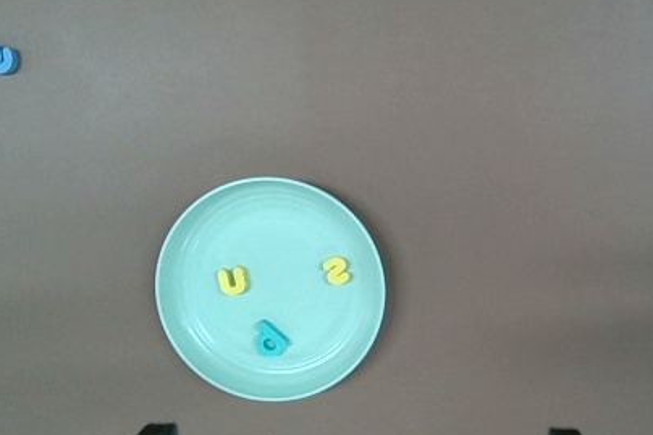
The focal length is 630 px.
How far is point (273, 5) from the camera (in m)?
0.532
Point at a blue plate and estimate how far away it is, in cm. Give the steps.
Position in the image: (270, 272)
Endpoints: (155, 289), (385, 289)
Apparent size = 385 - 155 = 230 px
True size ≈ 20.0 cm
Depth = focal length · true size / apparent size = 630 · 20.0 / 230 = 54.8 cm
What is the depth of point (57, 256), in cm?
56.2
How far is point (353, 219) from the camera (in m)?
0.531
